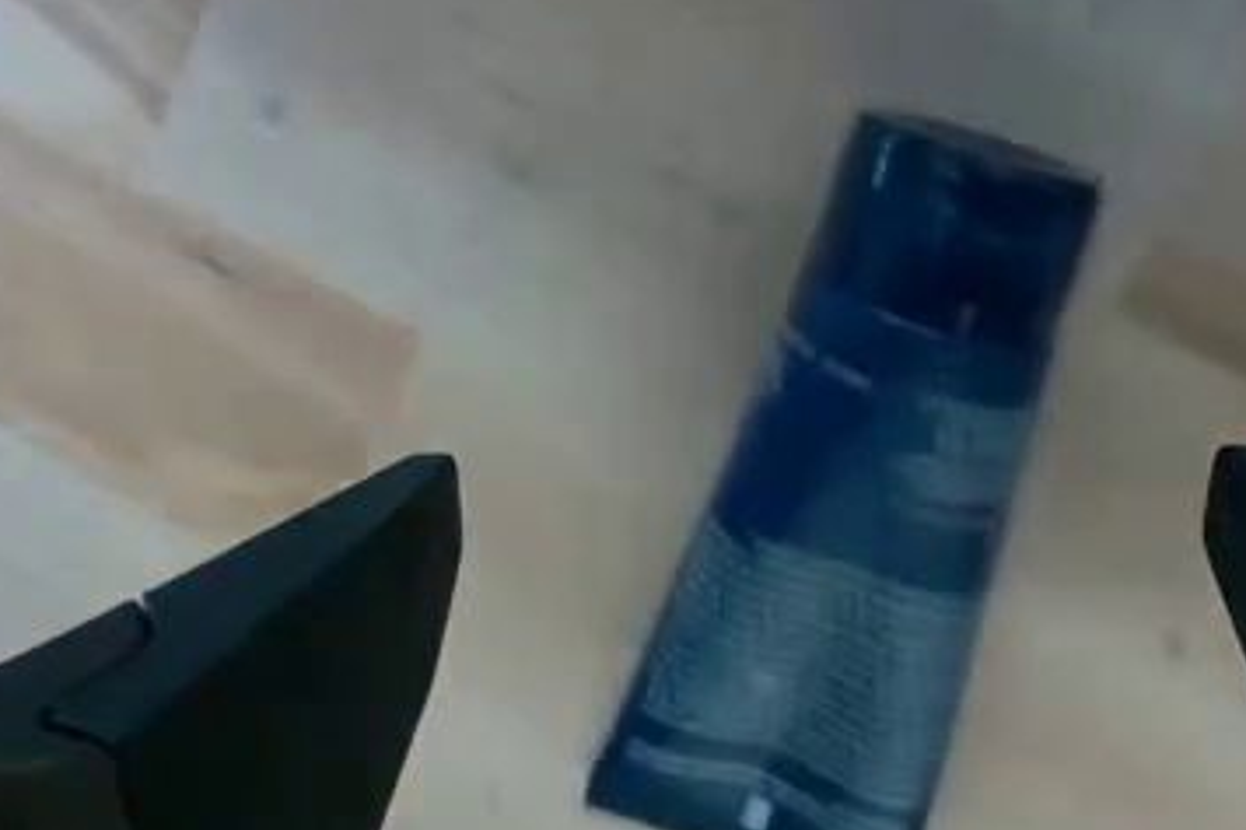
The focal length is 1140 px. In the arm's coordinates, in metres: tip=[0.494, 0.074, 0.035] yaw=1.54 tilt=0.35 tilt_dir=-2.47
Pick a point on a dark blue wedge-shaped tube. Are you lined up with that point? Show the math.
Dark blue wedge-shaped tube: at (859, 516)
Where the gripper would land: (886, 473)
Error right in the picture ≈ -0.003 m
Error up in the picture ≈ -0.006 m
Picture right, in the arm's axes = (cos(yaw), sin(yaw)) = (cos(1.54), sin(1.54)) = (0.031, 1.000)
Picture up, in the arm's axes = (-sin(yaw), cos(yaw)) = (-1.000, 0.031)
Move = error right · picture right + error up · picture up = -0.003 · (0.031, 1.000) + (-0.006) · (-1.000, 0.031) = (0.006, -0.003) m
Goal = tip + move = (0.494, 0.074) + (0.006, -0.003) = (0.500, 0.071) m
Length of the move = √(0.006² + (-0.003)²) = 0.007 m
Lined up (within 0.02 m)? 0.007 < 0.02, so yes
